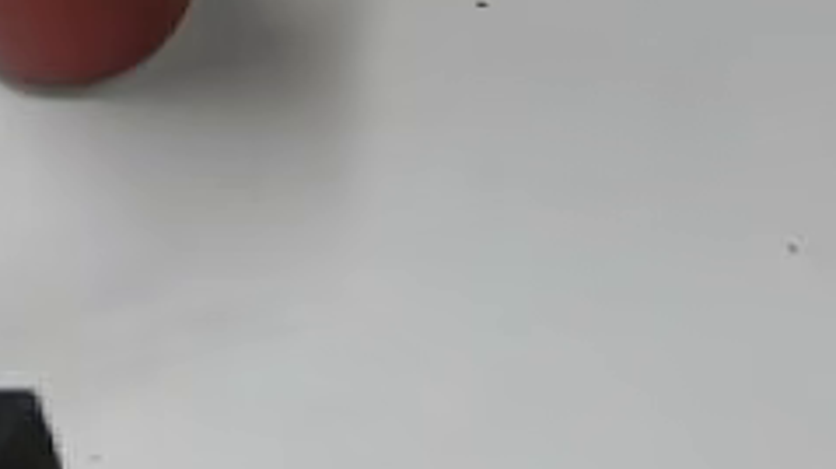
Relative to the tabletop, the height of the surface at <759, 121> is 0 cm.
